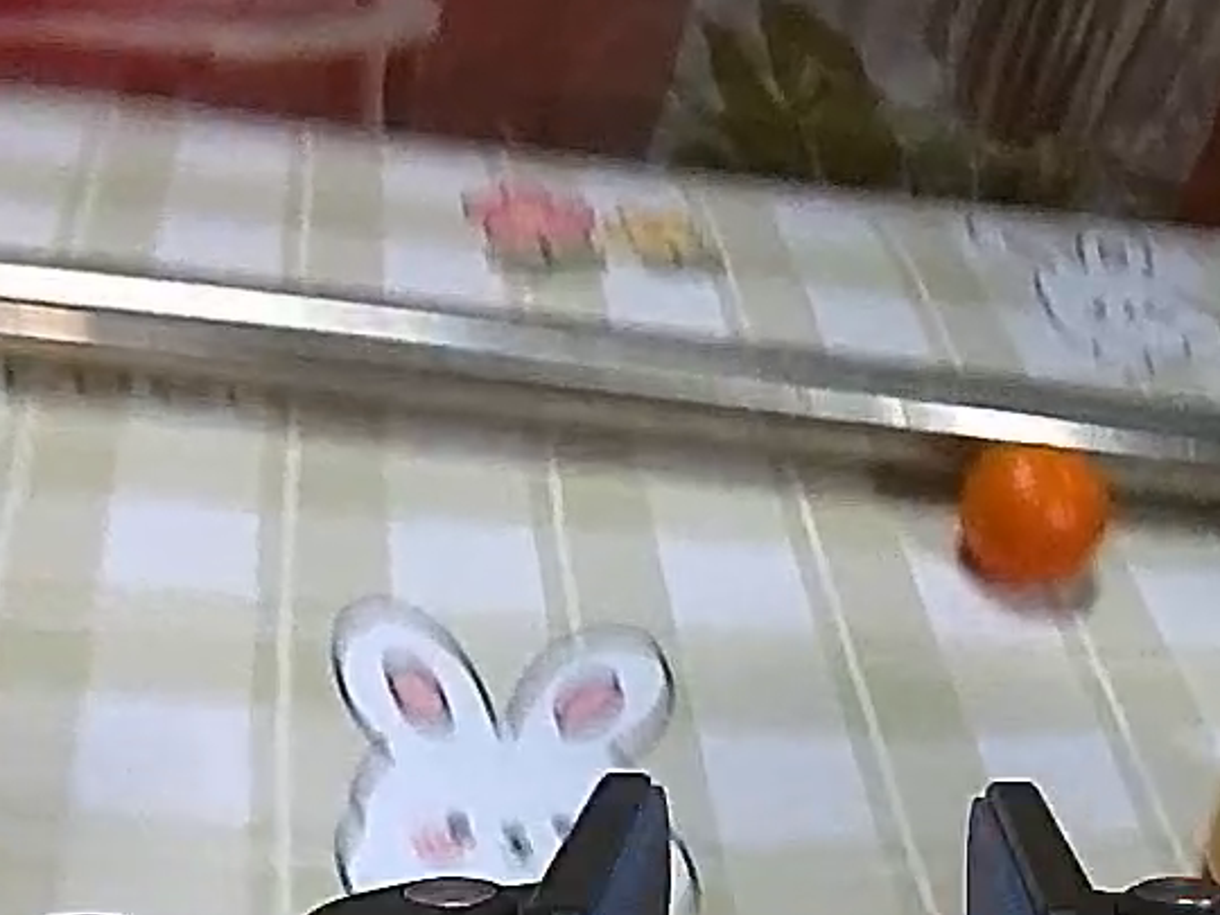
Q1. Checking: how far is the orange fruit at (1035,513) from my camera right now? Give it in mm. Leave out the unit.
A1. 394

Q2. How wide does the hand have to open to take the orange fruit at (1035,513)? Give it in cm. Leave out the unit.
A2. 3.5

